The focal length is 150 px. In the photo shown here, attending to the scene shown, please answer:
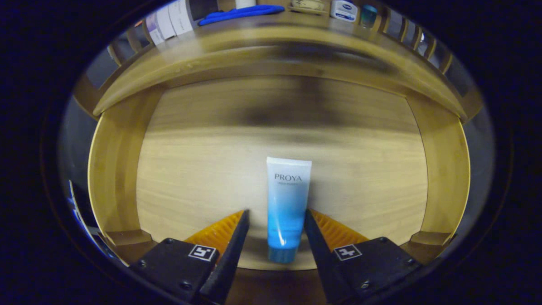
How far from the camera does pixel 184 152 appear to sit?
0.612 ft

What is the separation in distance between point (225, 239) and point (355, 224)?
0.167 m

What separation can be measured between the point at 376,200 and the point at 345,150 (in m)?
0.099

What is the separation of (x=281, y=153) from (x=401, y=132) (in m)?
0.219

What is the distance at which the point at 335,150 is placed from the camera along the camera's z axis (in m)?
0.176

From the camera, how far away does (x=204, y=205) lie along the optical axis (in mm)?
168

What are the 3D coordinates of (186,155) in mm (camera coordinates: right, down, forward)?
(-123, 5, 185)

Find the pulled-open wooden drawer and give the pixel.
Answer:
(119, 171)

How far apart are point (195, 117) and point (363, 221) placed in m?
0.302

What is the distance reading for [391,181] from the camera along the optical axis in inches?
6.32

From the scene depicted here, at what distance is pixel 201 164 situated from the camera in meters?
0.181

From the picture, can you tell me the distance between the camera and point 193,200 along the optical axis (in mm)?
171

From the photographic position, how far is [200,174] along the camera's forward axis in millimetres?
178

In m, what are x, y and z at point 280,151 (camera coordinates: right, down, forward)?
(0.011, -0.002, 0.180)

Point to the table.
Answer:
(274, 36)

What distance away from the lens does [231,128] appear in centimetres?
19.0

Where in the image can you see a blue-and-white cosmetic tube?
[287, 208]
